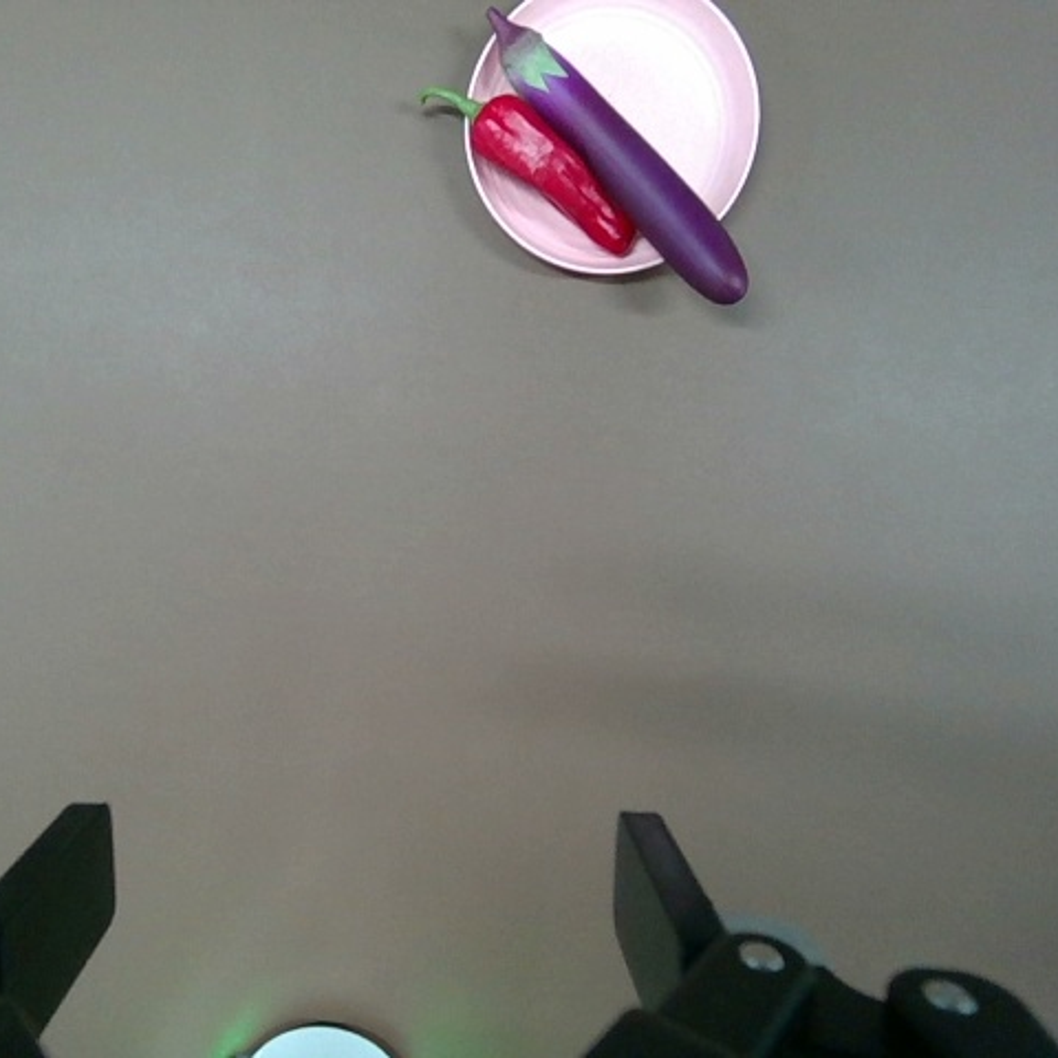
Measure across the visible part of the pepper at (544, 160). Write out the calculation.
Physical size ≈ 15.6 cm
Edges: (448, 88), (633, 227)
Apparent size = √((633 − 448)² + (227 − 88)²) = 231 px
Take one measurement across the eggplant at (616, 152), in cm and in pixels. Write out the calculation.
Physical size ≈ 3.3 cm
Edges: (596, 171), (637, 135)
Apparent size = √((637 − 596)² + (171 − 135)²) = 55 px
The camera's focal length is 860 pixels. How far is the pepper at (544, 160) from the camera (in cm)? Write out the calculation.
Depth = focal length × physical size ÷ apparent size = 860 × 15.6 ÷ 231 = 58.1 cm
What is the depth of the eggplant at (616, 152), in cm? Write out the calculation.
Depth = focal length × physical size ÷ apparent size = 860 × 3.3 ÷ 55 = 51.6 cm
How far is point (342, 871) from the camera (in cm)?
69.2
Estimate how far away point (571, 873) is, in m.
0.682
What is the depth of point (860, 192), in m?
0.598
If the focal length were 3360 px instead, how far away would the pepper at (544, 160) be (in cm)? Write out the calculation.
Depth = focal length × physical size ÷ apparent size = 3360 × 15.6 ÷ 231 = 226.9 cm
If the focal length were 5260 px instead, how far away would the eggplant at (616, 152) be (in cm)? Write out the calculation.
Depth = focal length × physical size ÷ apparent size = 5260 × 3.3 ÷ 55 = 315.6 cm
